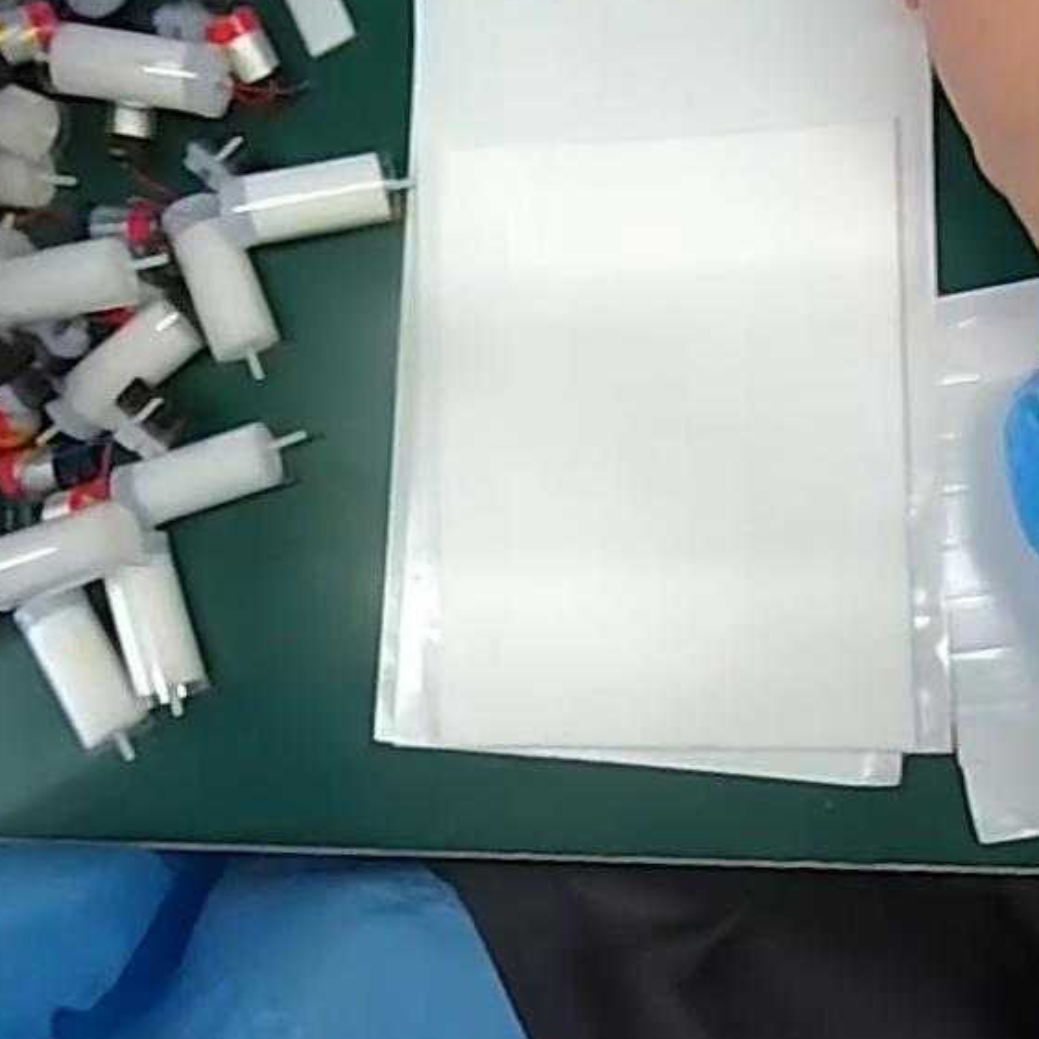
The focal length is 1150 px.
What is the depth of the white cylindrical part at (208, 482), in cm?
34.6
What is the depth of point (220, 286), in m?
0.34
